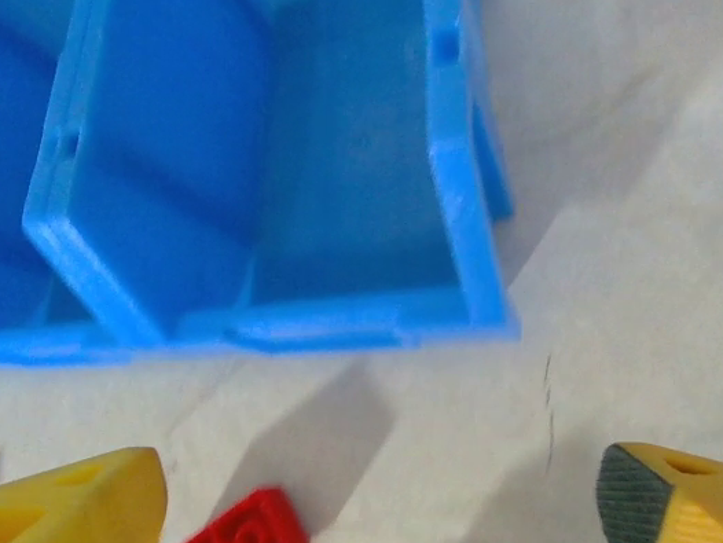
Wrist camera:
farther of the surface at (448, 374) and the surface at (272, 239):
surface at (272, 239)
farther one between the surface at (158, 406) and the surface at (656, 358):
surface at (158, 406)
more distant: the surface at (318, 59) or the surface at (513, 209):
surface at (318, 59)
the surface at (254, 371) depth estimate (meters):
0.274
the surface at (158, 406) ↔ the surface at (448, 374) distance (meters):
0.160
